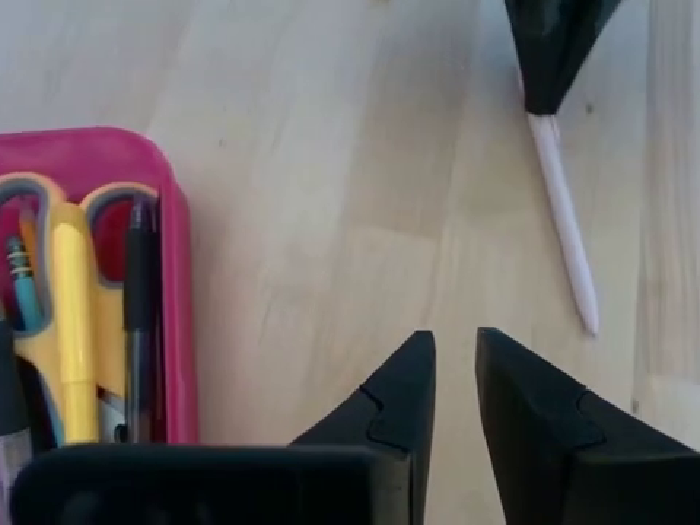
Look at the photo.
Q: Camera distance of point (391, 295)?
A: Measured from the camera, point (391, 295) is 20.4 cm away.
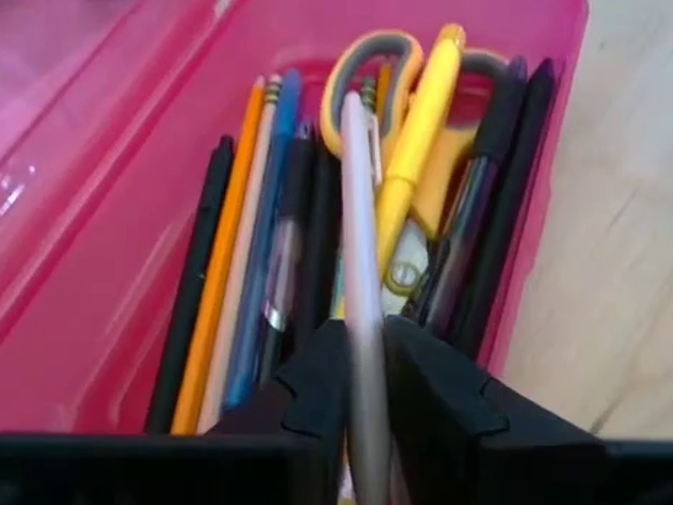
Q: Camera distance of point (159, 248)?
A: Measured from the camera, point (159, 248) is 19.3 cm away.
